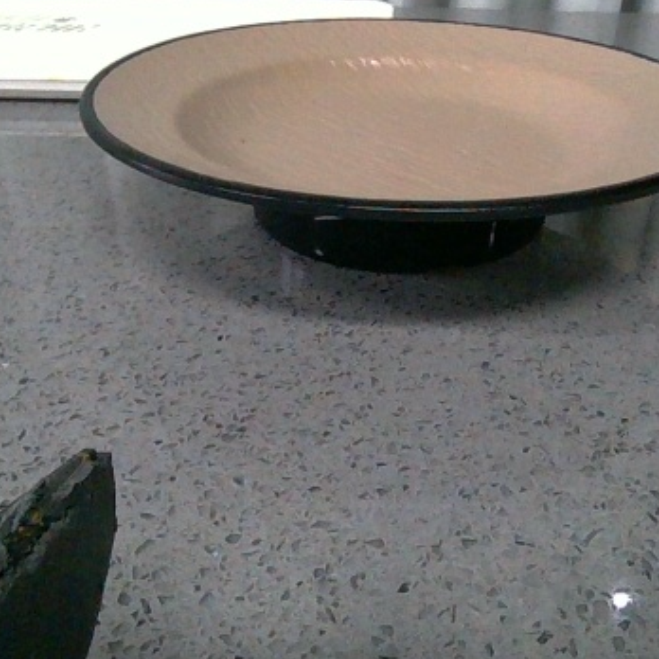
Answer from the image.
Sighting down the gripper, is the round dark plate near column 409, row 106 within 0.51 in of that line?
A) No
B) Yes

A

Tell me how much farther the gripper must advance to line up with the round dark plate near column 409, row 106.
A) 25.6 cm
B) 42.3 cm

A

